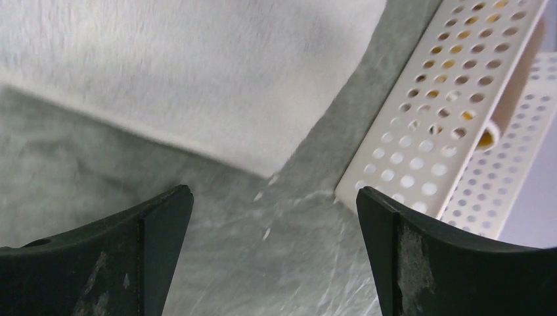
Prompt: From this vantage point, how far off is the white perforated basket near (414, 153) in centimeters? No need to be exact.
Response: 21 cm.

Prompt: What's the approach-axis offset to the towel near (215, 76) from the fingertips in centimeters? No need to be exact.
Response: 4 cm.

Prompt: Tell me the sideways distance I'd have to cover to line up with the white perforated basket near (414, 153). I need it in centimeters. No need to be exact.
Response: Right: 10 cm.

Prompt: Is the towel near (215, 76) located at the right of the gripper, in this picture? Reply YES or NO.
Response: NO.

